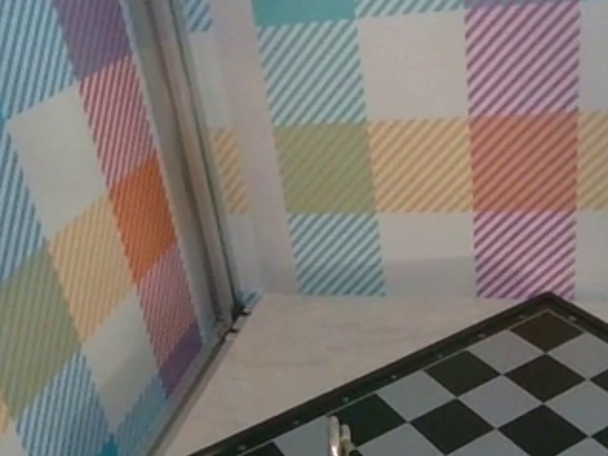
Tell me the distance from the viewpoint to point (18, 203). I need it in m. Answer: 0.497 meters from the camera.
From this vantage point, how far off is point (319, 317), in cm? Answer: Maybe 68.5 centimeters.
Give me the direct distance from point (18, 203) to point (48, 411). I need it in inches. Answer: About 5.7 inches, straight-line.
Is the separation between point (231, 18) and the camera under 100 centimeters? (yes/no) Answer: Yes
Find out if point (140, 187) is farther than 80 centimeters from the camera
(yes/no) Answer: No
